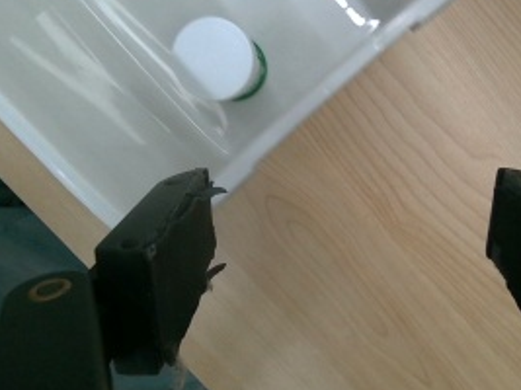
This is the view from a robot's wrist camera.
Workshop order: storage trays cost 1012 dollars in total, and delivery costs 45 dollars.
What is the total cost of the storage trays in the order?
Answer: The storage trays cost 1012 dollars in total.
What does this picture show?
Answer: A robot gripper's dark fingers are above a wood-grain surface, next to a whitish plastic tray holding a small round item with a white top and a green edge.
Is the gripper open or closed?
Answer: The gripper is open.
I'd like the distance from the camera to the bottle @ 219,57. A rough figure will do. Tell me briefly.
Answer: Approximately 209mm.
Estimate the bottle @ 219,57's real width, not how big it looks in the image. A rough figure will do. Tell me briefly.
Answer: Best guess: 35mm.
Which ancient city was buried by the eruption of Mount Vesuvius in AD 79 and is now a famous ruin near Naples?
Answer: Pompeii was buried by that eruption.
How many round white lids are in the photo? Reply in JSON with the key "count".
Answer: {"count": 1}
